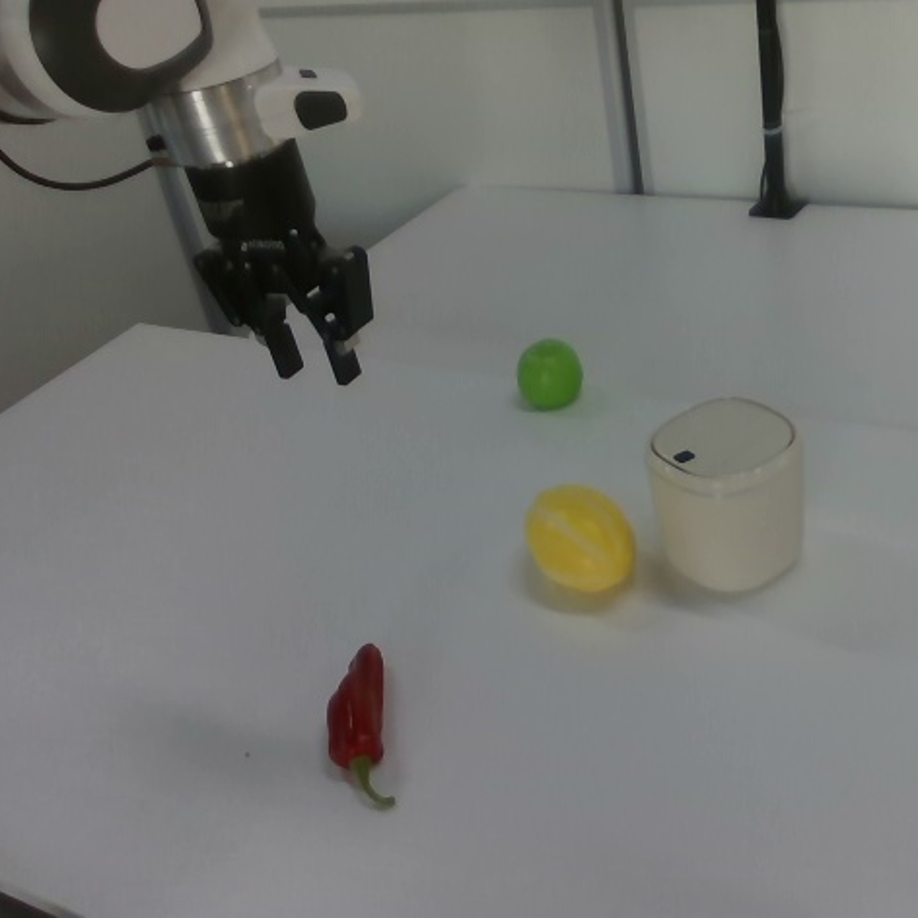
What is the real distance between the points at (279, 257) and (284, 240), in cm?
1.7
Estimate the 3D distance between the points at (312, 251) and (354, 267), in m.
0.030
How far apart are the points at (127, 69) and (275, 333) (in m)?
0.257
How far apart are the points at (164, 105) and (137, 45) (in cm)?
8.7
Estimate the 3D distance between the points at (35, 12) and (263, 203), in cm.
18.5
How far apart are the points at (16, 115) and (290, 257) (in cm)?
18.7
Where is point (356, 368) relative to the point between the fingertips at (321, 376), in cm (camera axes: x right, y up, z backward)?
3.1, 0.4, 2.2
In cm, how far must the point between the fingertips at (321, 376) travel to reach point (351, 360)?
4.2
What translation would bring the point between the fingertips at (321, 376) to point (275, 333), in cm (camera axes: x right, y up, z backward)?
-3.2, 3.1, 1.0
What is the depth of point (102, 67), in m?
0.637
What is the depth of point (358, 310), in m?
0.835
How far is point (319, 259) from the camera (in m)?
0.807
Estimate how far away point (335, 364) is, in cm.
85.1
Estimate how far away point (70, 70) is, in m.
0.633
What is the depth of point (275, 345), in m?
0.872
